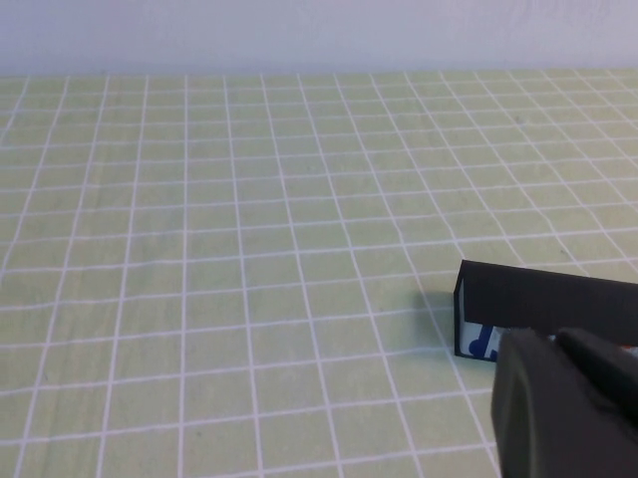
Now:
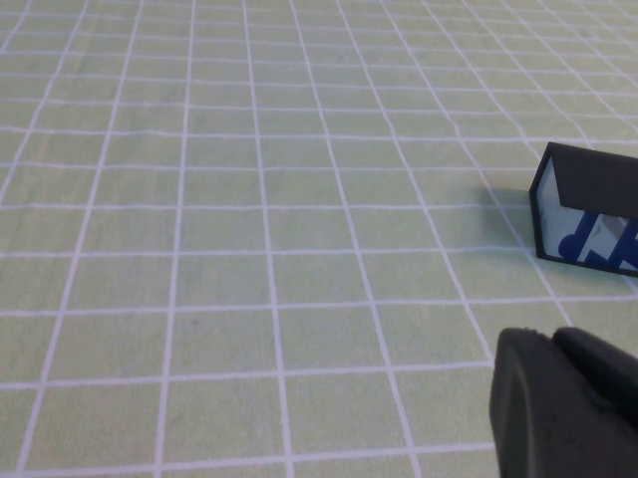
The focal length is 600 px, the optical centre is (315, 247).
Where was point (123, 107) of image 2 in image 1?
[134, 238]
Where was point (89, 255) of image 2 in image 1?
[119, 382]
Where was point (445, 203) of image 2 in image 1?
[387, 310]
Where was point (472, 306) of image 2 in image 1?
[402, 403]
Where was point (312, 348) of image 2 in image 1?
[284, 448]
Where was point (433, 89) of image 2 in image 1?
[384, 194]
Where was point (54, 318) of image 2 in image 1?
[99, 438]
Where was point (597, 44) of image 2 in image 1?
[529, 129]
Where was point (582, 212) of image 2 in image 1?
[481, 325]
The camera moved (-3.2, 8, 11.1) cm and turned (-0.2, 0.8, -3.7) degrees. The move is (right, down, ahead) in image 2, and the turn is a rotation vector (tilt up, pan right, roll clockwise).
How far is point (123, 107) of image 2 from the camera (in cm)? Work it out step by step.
In image 1: (134, 238)
Lens distortion: small
With the camera's turn undone = (134, 238) rotated by (0.2, -0.8, 3.7) degrees = (126, 224)
Shift in y = 224 − 107 = 117 px
Pixels from centre = 224 − 247 = -23 px
Depth = (focal length × move down − pixels from centre × move ahead) / shift = (600 × 8 − (-23) × 11.1) / 117 = (4800 − (-255.3)) / 117 = 5055.3 / 117 = 43.2 cm
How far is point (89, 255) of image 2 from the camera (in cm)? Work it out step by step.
In image 1: (119, 382)
Lens distortion: small
With the camera's turn undone = (119, 382) rotated by (0.2, -0.8, 3.7) degrees = (102, 367)
Shift in y = 367 − 255 = 112 px
Pixels from centre = 367 − 247 = 120 px
Depth = (focal length × move down − pixels from centre × move ahead) / shift = (600 × 8 − 120 × 11.1) / 112 = (4800 − 1332) / 112 = 3468 / 112 = 31.0 cm
